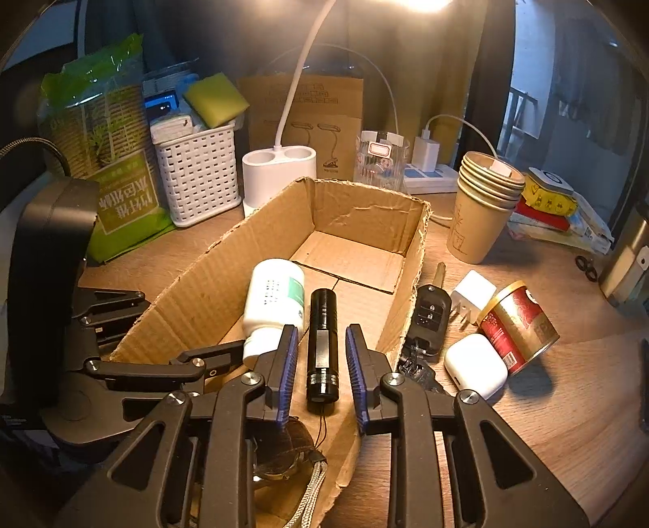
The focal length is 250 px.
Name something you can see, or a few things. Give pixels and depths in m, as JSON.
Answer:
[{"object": "cardboard box", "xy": [365, 215], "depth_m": 0.239}, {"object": "white bottle", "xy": [273, 306], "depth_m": 0.152}, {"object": "black flashlight", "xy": [322, 345], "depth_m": 0.156}]

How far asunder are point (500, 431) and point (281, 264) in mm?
162

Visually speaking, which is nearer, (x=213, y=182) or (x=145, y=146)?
(x=145, y=146)

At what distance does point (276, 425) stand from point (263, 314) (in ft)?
0.296

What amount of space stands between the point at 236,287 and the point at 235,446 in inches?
5.77

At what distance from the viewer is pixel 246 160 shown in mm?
271

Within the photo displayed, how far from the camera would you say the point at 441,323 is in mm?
179

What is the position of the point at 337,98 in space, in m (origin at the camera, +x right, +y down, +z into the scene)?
(0.019, -0.193, 0.245)

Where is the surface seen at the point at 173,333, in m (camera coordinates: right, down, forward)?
(-0.093, 0.043, 0.134)

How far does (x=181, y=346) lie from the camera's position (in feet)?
0.460

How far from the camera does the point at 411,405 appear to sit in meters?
0.063

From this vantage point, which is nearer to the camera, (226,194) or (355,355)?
(355,355)

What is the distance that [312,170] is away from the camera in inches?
11.40

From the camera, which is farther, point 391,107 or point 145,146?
point 391,107

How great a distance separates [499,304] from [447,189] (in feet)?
0.917

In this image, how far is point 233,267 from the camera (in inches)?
6.93

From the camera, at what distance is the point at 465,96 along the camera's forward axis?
11.19 inches

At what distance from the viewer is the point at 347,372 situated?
0.530 ft
